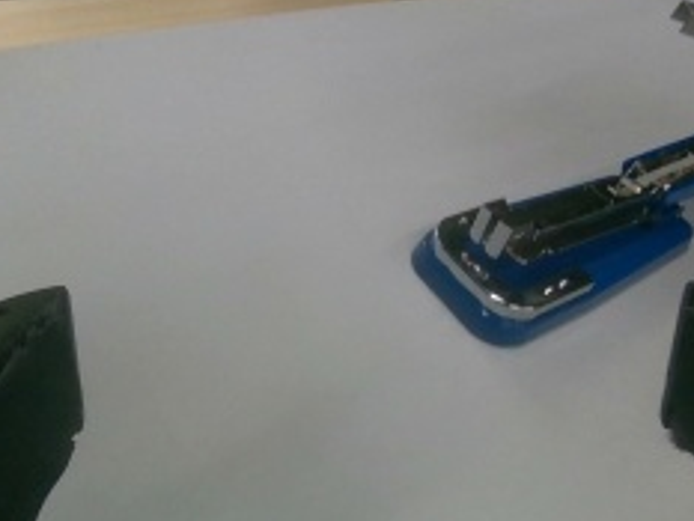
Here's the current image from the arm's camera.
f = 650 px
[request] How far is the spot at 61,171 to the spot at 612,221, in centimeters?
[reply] Around 22.8 cm, point to point.
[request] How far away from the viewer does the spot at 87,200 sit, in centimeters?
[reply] Close to 25.3 cm.
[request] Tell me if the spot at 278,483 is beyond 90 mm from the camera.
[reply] Yep.
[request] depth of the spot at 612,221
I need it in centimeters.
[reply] Roughly 27.1 cm.
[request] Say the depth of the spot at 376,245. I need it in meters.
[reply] About 0.268 m.
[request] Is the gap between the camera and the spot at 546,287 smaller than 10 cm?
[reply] Nope.
